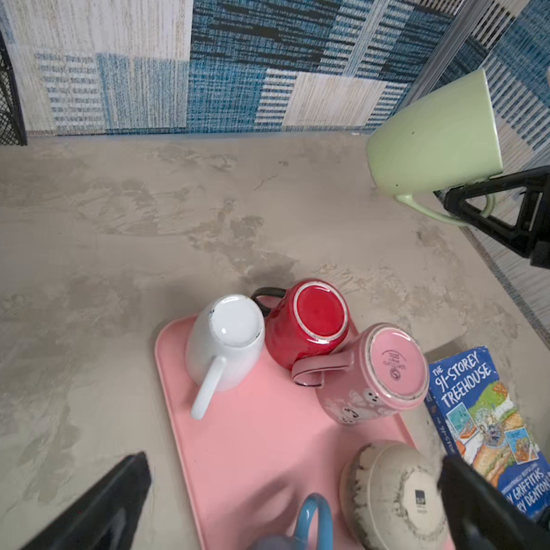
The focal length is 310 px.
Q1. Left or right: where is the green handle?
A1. Right

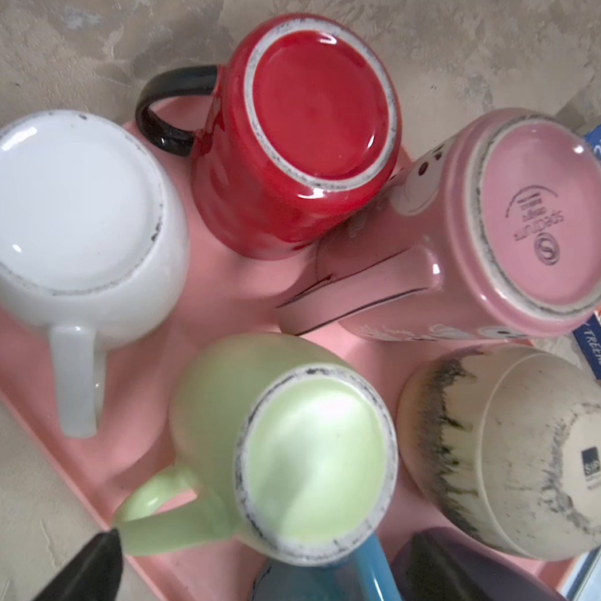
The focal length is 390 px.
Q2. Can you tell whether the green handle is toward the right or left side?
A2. Left

